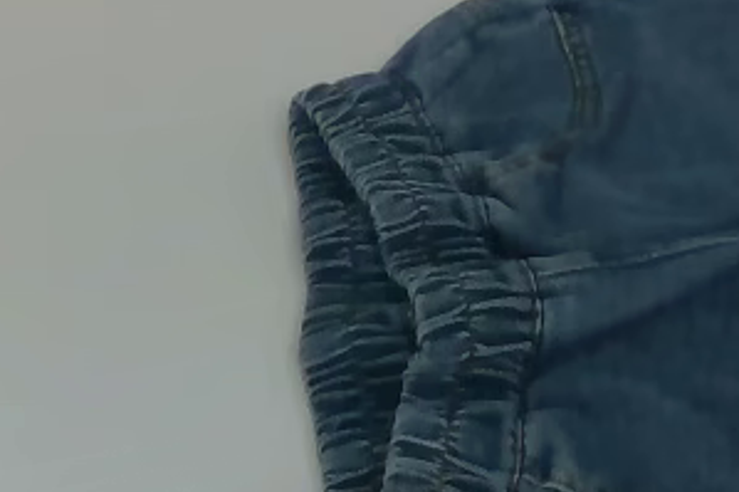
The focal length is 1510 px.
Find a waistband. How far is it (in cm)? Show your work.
Position in the image: (423, 389)
Edges: (302, 354), (536, 341)
Size in pixels = √((536 - 302)² + (354 - 341)²) = 234 px
True size ≈ 8.4 cm
Distance from the camera = focal length · true size / size in pixels = 1510 · 8.4 / 234 = 54.2 cm
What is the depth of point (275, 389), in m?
0.541
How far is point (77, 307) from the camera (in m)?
0.568
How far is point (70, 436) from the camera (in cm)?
53.3
